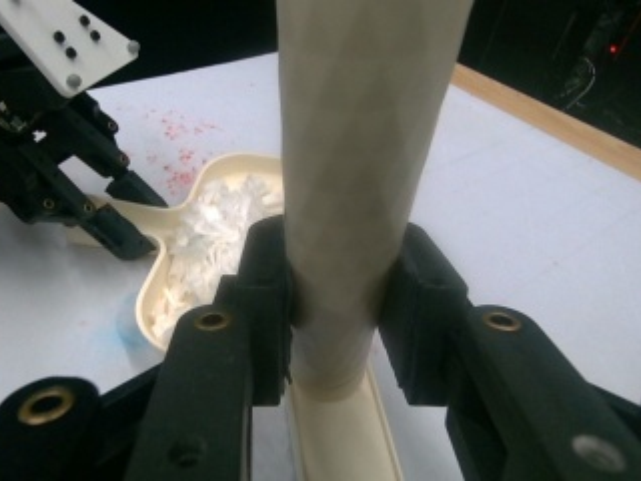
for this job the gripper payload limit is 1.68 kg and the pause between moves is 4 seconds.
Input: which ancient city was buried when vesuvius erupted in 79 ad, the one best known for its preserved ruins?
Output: pompeii
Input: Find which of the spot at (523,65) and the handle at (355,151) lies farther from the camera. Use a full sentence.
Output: Comparing the spot at (523,65) with the handle at (355,151), the object at greater depth is the spot at (523,65).
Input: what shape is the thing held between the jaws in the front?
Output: it's a tall, rounded cylinder.
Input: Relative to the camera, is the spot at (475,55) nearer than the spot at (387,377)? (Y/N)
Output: N
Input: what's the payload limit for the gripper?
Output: 1.68 kg
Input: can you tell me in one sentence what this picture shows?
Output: a black gripper holds an upright off-white cylinder over a pale table, while another black gripper at the left holds a cream pan full of white scraps.
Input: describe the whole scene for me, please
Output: two black robot grippers are working over a pale table with a wooden edge and a dark background. the nearer one grips an off-white cylinder with a faint diamond pattern, and the other one at the left holds a cream pan with white scraps in it. there are some red specks scattered on the table behind the pan.
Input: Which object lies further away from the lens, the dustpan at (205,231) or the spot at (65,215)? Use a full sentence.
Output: Between the spot at (65,215) and the dustpan at (205,231), the one that lies farther from the camera is the dustpan at (205,231).
